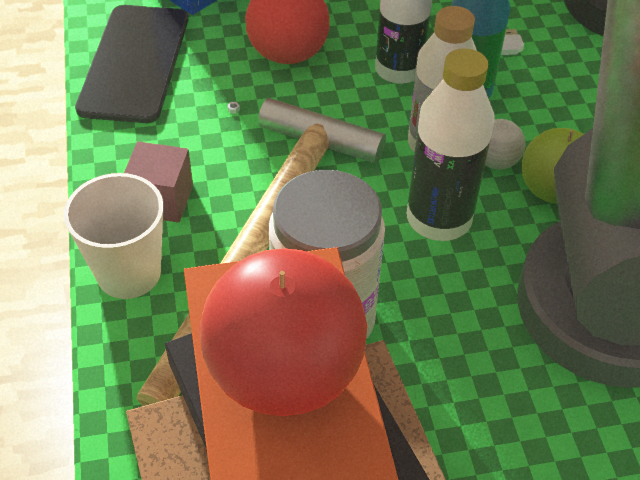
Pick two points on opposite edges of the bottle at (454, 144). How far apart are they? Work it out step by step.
Physical span ≈ 5.3 cm
Edge pixels: (416, 138), (487, 150)
Span in the image = sqrt((487 - 416)^2 + (150 - 138)^2) = 72 px
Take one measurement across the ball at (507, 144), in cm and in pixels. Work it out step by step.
Physical span ≈ 3.9 cm
Edge pixels: (502, 168), (512, 122)
Span in the image = sqrt((512 - 502)^2 + (168 - 122)^2) = 47 px
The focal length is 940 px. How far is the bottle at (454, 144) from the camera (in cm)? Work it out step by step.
Depth = focal length * physical span / span in the image = 940 * 5.3 / 72 = 69.2 cm
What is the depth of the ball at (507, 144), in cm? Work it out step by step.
Depth = focal length * physical span / span in the image = 940 * 3.9 / 47 = 78.0 cm
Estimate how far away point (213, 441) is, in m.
0.463
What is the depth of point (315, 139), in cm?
79.6
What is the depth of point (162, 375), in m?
0.648
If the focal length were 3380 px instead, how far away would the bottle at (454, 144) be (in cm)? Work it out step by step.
Depth = focal length * physical span / span in the image = 3380 * 5.3 / 72 = 248.8 cm
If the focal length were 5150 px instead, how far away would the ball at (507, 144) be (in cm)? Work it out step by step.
Depth = focal length * physical span / span in the image = 5150 * 3.9 / 47 = 427.3 cm
